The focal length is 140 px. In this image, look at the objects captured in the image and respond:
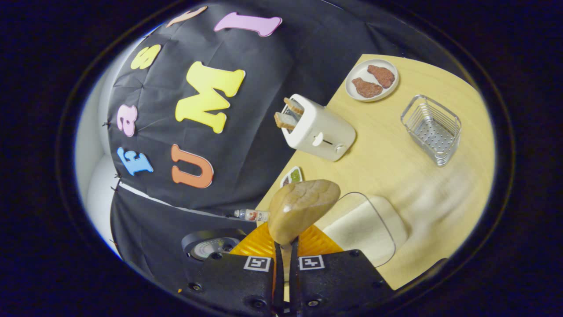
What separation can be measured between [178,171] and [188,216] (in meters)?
0.521

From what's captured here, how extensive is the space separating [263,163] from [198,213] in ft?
2.508

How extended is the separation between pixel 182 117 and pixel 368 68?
87.1cm

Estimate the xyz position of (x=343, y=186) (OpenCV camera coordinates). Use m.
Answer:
(0.168, 0.078, 0.362)

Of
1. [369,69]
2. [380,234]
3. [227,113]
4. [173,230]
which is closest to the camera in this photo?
[380,234]

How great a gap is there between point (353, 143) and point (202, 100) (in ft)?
2.230

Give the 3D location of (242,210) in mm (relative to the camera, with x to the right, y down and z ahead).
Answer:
(-190, 259, 618)

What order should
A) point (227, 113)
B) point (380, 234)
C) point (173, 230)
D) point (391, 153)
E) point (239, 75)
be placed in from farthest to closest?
point (173, 230) > point (227, 113) > point (239, 75) > point (391, 153) > point (380, 234)

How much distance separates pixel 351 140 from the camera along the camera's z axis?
342mm

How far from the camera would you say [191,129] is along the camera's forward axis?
62.2cm

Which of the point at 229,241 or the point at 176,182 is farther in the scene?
the point at 176,182

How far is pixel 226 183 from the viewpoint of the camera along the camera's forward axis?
2.760 feet

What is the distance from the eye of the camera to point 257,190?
2.894 feet

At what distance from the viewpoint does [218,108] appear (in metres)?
0.584

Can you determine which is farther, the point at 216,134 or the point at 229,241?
the point at 216,134

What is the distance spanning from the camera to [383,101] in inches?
11.04

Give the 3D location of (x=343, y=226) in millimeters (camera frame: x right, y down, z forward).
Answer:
(147, 175, 287)

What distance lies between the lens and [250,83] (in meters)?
0.529

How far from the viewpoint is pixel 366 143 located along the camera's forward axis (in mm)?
326

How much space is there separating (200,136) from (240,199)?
535 mm

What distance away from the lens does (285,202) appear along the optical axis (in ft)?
0.265

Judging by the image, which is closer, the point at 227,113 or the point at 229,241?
the point at 229,241

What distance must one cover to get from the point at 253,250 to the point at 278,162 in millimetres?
715
